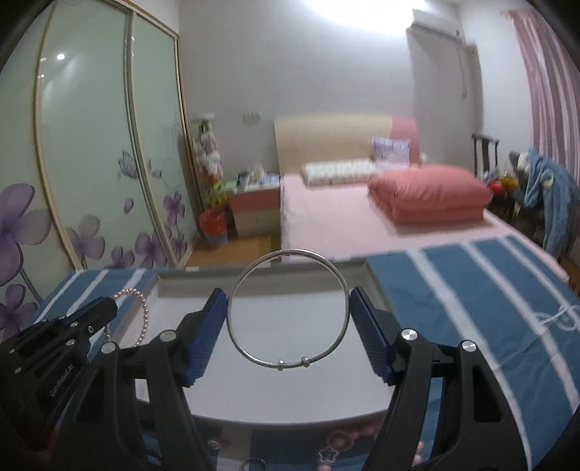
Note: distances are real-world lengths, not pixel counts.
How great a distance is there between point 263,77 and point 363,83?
0.969m

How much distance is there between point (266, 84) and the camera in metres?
1.737

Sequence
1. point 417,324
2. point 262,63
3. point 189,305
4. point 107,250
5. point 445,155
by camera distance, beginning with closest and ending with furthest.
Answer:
point 417,324, point 189,305, point 107,250, point 262,63, point 445,155

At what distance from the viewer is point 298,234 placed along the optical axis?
110.6 centimetres

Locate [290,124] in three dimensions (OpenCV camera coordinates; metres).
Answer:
(0.015, -1.033, 1.878)

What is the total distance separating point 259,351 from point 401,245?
87.9cm

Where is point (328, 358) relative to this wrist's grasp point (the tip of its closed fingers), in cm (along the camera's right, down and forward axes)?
(3.9, 8.9, 7.1)

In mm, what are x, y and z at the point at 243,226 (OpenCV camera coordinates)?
(-416, -92, 2010)

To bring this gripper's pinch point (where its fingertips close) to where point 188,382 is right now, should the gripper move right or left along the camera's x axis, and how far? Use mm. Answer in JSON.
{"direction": "left", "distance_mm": 35}

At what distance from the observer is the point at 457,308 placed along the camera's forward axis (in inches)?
8.60

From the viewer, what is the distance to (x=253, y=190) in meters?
1.855

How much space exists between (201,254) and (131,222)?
0.796 meters

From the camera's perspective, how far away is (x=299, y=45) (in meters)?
1.549

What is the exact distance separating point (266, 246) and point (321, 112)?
1356 millimetres

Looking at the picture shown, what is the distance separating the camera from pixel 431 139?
6.373 feet

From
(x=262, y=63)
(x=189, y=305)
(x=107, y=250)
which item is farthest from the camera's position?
(x=262, y=63)

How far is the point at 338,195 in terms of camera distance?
149.5 cm

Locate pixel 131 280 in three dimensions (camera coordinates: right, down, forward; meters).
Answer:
(-0.311, 0.088, 0.352)

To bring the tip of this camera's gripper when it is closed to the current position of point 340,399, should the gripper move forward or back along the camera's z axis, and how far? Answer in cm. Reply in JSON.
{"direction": "forward", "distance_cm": 2.9}

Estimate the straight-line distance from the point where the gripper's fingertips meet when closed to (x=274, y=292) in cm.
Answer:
17.6

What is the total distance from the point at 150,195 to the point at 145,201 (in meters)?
0.057

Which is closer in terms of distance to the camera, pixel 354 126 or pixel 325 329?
pixel 325 329

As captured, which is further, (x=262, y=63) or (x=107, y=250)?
(x=262, y=63)

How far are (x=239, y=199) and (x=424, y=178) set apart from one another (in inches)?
57.47

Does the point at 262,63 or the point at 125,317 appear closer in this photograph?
the point at 125,317

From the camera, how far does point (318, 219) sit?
1.226 m

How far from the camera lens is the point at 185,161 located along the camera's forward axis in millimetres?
1907
